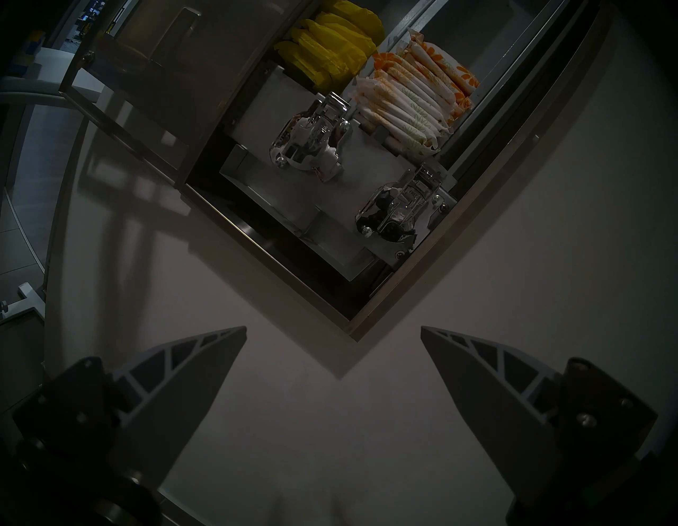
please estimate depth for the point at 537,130 26.3 centimetres.
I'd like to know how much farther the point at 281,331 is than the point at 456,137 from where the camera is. 11.8 centimetres.
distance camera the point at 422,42 23.1 centimetres.
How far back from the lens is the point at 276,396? 41.2 centimetres.
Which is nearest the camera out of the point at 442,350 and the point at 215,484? The point at 442,350.
